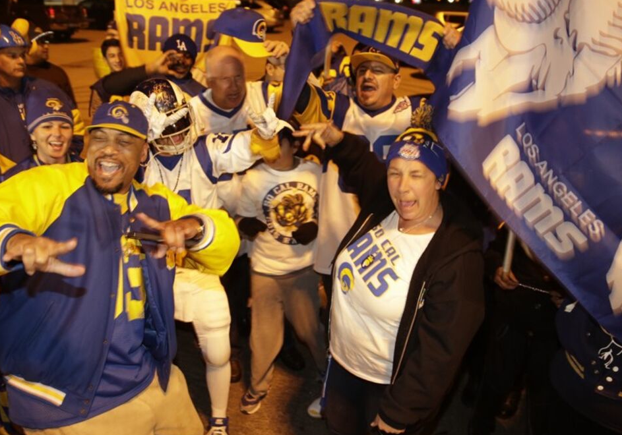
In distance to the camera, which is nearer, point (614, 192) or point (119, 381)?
point (614, 192)

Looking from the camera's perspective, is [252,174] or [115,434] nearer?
[115,434]

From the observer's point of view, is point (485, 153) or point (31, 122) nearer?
point (485, 153)

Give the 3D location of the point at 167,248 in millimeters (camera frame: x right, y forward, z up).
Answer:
(-666, 2593, -145)

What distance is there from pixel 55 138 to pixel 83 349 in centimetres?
167

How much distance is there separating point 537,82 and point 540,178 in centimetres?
42

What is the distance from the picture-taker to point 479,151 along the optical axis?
2416 mm

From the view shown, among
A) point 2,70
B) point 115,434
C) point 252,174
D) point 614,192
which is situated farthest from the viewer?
point 2,70

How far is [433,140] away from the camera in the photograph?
284cm

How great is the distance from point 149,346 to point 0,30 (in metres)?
3.53

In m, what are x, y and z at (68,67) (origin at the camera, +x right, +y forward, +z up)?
(-8.07, 18.40, 5.01)

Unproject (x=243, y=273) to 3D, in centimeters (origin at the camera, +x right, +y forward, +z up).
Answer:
(-58, 479, -48)

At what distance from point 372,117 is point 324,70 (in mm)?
1458

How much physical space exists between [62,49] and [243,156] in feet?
76.2

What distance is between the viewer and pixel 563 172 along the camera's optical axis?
2.30 metres

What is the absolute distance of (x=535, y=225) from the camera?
2334mm

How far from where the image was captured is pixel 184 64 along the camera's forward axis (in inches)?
203

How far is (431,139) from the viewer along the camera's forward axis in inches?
112

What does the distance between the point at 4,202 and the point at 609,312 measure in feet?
8.32

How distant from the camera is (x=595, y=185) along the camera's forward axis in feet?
7.25

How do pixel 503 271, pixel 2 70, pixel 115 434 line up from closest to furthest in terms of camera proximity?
pixel 115 434
pixel 503 271
pixel 2 70

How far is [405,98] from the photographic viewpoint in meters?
4.48

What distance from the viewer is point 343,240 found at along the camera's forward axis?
315 cm
